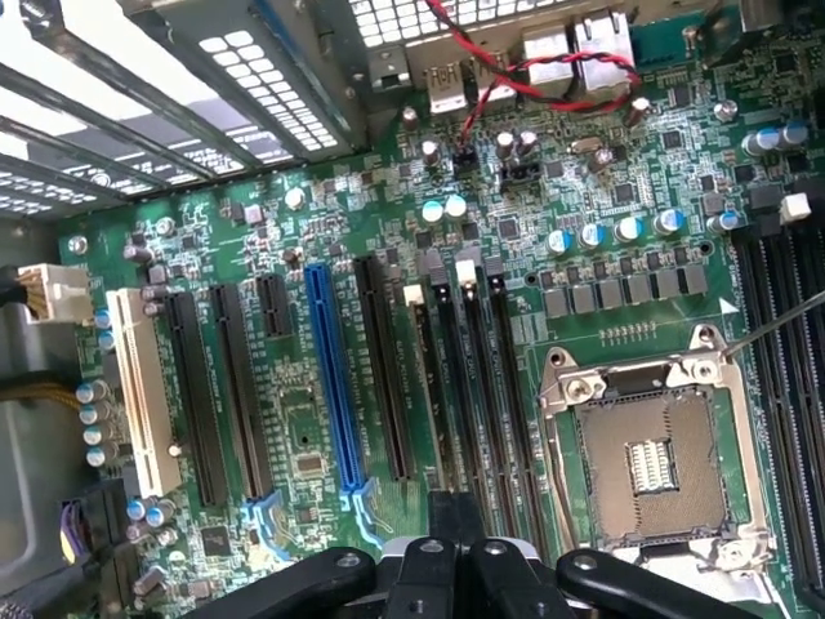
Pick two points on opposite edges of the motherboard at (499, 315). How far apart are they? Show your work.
Actual size ≈ 26.8 cm
Opposite edges: (95, 315), (771, 316)
Size in the image = √((771 - 95)² + (316 - 315)²) = 676 px
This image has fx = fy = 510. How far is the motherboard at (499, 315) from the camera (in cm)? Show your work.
Distance from the camera = focal length · actual size / size in the image = 510 · 26.8 / 676 = 20.2 cm
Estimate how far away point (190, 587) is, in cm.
21.9
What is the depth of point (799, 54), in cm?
18.8
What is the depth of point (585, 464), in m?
0.198
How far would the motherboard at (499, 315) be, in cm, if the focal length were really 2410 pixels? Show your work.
Distance from the camera = focal length · actual size / size in the image = 2410 · 26.8 / 676 = 95.5 cm
